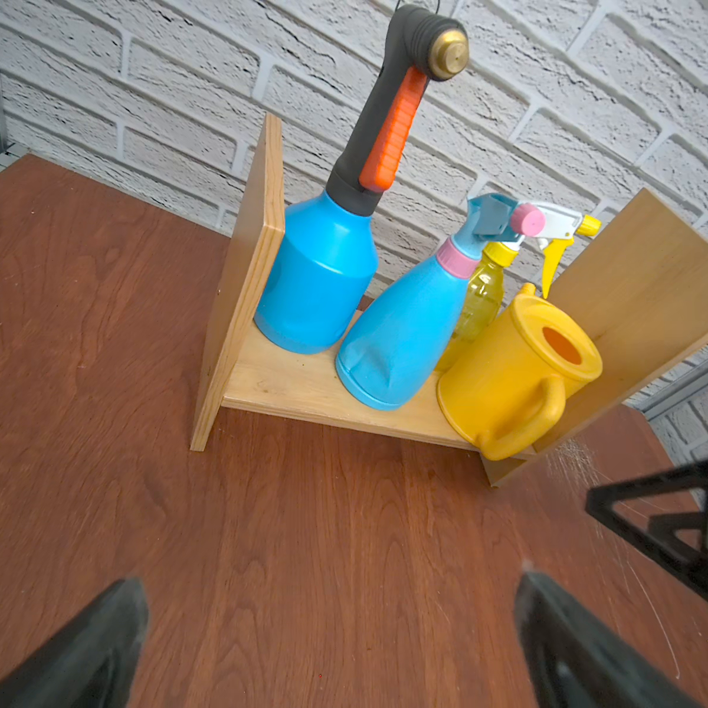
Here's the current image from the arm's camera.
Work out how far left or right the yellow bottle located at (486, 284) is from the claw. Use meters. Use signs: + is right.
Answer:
0.146
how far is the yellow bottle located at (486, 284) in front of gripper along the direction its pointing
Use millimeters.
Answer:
308
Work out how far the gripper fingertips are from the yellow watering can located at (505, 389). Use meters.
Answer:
0.303
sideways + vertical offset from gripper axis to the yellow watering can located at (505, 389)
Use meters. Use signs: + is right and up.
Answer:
0.153, -0.090
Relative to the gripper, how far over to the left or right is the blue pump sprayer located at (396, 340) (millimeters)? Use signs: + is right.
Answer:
51
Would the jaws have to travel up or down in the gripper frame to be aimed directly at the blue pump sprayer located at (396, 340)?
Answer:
down
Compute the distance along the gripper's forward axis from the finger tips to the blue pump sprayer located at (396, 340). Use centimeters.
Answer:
23.7
